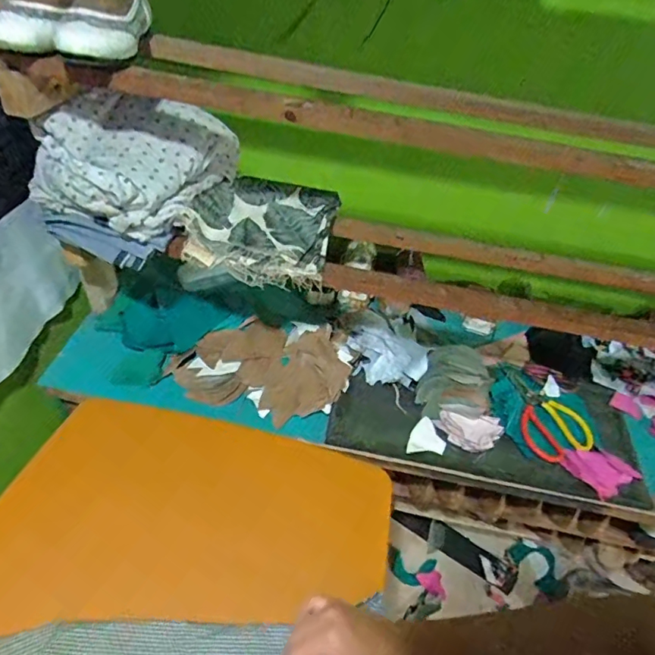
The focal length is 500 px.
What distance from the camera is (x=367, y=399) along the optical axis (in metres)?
0.907

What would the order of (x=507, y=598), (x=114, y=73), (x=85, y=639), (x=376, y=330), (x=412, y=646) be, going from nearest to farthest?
(x=412, y=646) < (x=85, y=639) < (x=114, y=73) < (x=376, y=330) < (x=507, y=598)

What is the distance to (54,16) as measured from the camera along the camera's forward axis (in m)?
0.597

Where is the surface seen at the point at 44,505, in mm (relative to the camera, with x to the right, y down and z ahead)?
(-408, 256, 714)

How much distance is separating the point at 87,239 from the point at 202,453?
0.372m

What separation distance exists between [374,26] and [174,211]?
501 millimetres

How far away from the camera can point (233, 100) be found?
1.967 ft

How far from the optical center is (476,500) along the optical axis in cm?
101.2

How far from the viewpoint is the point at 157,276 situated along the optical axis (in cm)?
105.7

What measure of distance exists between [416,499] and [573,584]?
0.574 metres

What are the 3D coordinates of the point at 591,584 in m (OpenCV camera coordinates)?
(0.676, 0.659, 1.268)

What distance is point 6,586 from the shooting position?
66.9 centimetres

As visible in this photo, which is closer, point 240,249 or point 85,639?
point 85,639

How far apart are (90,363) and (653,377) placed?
3.523 feet

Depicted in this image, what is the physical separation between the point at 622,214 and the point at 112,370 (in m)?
1.039

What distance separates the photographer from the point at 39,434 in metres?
0.952

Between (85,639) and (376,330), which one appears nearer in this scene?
(85,639)

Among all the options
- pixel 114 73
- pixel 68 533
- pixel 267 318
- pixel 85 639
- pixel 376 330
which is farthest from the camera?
pixel 267 318

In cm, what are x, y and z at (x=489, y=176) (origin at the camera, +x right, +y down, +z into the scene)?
(30.2, -28.2, 92.4)

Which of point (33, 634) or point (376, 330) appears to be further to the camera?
point (376, 330)

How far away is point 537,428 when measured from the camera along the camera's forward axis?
86.7cm

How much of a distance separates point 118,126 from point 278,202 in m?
0.271

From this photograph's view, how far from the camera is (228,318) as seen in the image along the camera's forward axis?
3.356 ft
